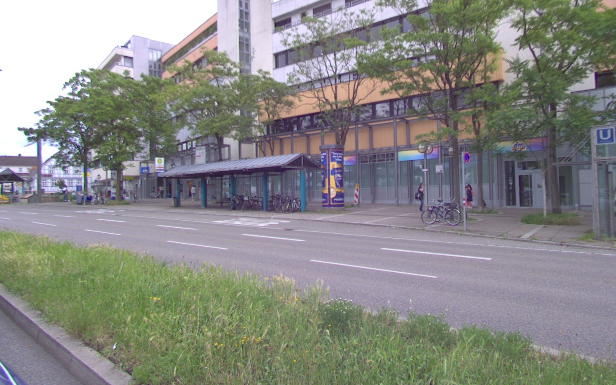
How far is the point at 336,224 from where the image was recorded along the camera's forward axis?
20.2 m

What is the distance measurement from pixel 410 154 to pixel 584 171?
1085 centimetres

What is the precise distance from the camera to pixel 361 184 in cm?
3410

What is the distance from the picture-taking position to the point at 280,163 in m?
25.4

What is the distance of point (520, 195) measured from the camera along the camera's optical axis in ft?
86.5

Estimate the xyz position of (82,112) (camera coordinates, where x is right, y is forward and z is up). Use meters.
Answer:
(-19.64, 36.35, 6.79)

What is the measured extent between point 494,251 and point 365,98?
2477 centimetres

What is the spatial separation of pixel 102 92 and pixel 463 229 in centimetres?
3459

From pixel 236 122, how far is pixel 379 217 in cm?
1329

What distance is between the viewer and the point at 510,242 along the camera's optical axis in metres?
12.6

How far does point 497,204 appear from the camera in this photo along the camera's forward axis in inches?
1072

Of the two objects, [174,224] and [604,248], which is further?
[174,224]

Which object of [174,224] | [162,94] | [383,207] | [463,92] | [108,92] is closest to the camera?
[463,92]

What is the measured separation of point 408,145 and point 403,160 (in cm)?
256

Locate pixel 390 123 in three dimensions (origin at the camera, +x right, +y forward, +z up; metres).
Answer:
(6.75, 32.25, 5.48)

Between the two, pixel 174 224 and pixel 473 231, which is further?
pixel 174 224

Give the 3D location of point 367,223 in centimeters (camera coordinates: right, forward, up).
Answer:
(292, 1939, -142)

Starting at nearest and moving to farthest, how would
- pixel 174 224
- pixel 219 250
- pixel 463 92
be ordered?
pixel 219 250
pixel 463 92
pixel 174 224

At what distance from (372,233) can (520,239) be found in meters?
5.33

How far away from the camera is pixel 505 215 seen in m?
21.5

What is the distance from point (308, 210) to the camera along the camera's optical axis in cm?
2786

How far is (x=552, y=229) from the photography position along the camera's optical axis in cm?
1505

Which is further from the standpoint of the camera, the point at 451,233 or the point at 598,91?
the point at 598,91
